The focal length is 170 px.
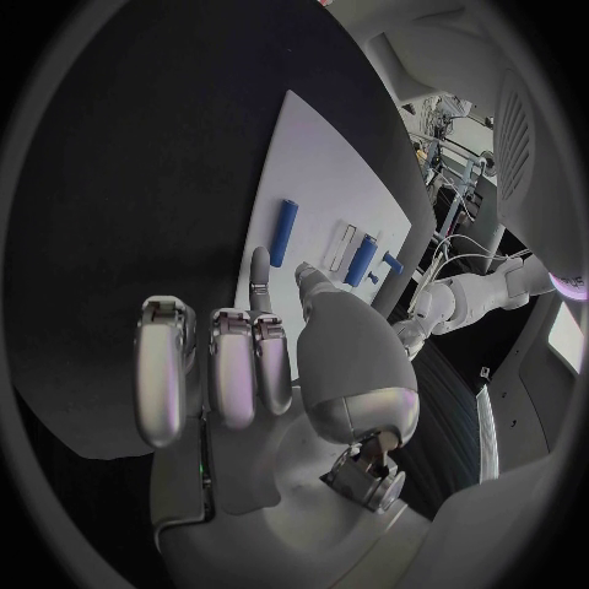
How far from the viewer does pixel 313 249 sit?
195 mm

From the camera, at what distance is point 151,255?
97mm

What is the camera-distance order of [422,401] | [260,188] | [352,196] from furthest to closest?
[422,401], [352,196], [260,188]

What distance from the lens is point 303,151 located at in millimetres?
125

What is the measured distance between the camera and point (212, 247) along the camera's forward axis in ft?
0.41

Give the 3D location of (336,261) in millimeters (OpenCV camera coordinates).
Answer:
(63, -35, 216)

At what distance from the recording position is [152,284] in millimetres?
107

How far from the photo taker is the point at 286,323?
0.23 metres

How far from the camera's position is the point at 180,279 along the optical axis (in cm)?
12.2

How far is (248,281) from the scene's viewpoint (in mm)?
163

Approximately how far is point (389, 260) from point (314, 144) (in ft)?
0.82

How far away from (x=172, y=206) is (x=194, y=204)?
0.02 m

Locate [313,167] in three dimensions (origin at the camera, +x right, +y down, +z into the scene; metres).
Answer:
(0.022, -0.097, 0.139)

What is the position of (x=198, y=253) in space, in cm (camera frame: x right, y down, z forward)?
(-7.5, -2.7, 12.1)

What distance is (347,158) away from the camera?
0.15 m

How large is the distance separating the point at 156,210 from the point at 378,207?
0.28m

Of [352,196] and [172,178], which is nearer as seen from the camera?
[172,178]

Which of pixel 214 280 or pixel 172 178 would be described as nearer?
pixel 172 178

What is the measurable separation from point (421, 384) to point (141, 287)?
7.070ft

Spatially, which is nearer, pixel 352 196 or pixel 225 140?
pixel 225 140

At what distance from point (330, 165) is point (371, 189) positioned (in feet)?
0.29

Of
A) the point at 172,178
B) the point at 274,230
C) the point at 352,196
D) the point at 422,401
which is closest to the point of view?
the point at 172,178

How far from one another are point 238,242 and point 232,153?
6.0 cm
